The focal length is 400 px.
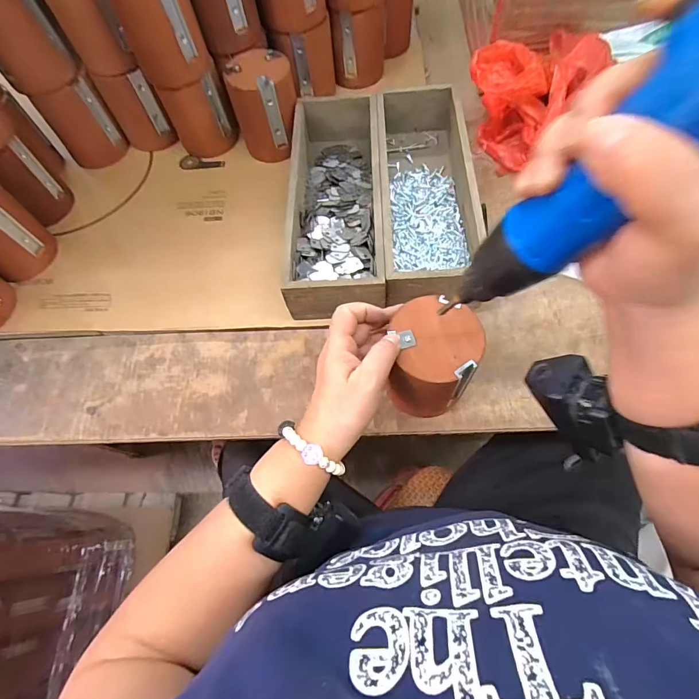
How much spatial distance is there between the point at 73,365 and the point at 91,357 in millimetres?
20

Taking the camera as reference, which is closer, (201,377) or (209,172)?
(201,377)

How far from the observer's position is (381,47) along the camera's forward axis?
0.574m

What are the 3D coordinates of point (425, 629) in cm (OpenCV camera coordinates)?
(3.2, 12.0, 17.2)

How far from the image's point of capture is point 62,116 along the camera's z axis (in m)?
0.496

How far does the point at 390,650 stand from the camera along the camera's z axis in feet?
0.554

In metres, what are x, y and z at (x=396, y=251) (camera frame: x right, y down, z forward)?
(0.052, -0.107, 0.439)

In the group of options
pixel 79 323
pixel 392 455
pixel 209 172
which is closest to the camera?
pixel 79 323

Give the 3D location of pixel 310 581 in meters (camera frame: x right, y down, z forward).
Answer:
(-0.021, 0.125, 0.217)

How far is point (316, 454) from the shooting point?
0.928ft

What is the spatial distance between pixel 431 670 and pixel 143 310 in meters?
0.443

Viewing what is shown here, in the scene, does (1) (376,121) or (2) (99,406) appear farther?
(1) (376,121)

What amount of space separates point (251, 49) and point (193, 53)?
0.073 meters

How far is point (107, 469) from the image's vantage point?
3.407 ft

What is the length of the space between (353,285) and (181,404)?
21.8 cm

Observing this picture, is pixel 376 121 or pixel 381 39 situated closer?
pixel 376 121

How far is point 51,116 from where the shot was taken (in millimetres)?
499

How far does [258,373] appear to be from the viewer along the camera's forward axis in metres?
0.432

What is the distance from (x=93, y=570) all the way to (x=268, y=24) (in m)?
0.926

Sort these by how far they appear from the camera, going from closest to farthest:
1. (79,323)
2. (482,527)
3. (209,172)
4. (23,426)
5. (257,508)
(482,527) → (257,508) → (23,426) → (79,323) → (209,172)

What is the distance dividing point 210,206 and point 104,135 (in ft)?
0.572

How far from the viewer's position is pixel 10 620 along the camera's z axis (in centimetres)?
57.5

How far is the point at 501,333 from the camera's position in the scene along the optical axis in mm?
434
